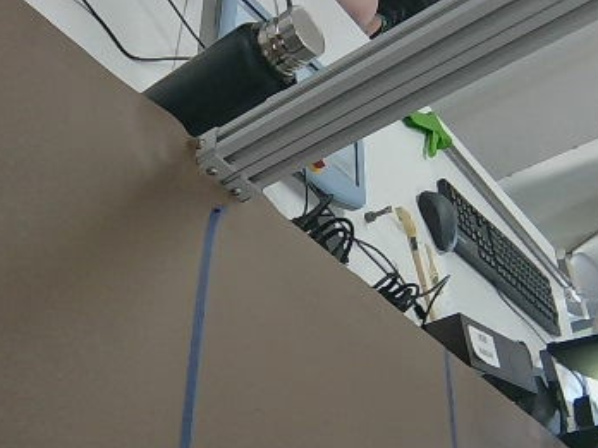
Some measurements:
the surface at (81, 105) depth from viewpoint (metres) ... 0.594
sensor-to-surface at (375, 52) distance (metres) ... 0.596
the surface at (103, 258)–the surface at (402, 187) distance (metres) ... 0.819
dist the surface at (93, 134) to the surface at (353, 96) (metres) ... 0.198
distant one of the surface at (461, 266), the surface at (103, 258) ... surface at (461, 266)
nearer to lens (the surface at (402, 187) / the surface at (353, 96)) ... surface at (353, 96)
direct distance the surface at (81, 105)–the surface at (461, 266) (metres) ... 0.924
